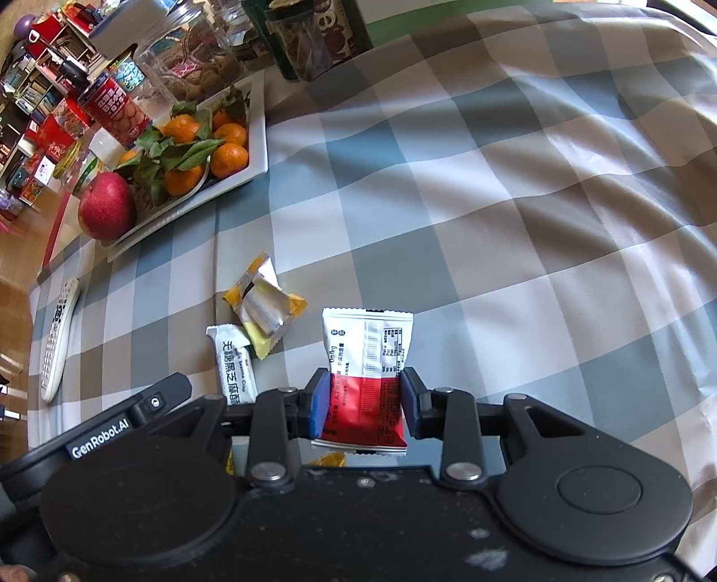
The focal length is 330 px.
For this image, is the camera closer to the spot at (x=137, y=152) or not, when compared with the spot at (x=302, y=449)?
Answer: No
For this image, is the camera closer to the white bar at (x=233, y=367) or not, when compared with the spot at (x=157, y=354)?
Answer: Yes
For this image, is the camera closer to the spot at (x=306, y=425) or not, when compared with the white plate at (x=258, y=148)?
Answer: Yes
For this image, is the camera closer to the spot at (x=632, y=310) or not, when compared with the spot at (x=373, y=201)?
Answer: Yes
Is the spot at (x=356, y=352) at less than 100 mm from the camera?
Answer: No
